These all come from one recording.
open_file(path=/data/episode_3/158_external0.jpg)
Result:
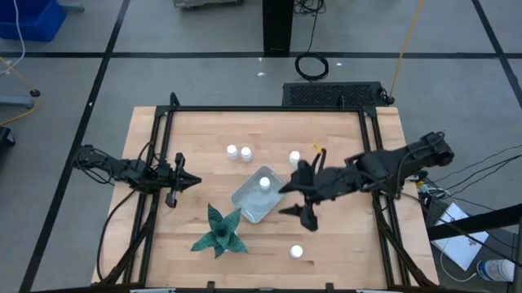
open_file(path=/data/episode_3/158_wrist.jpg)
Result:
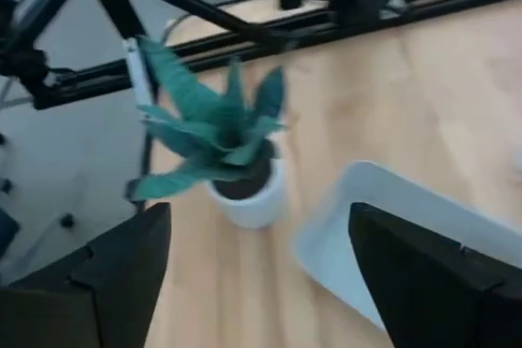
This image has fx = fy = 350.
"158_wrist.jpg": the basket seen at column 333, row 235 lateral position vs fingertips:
right by 0.121 m
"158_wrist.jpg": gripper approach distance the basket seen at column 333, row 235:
0.266 m
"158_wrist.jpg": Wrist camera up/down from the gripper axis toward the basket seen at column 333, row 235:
down
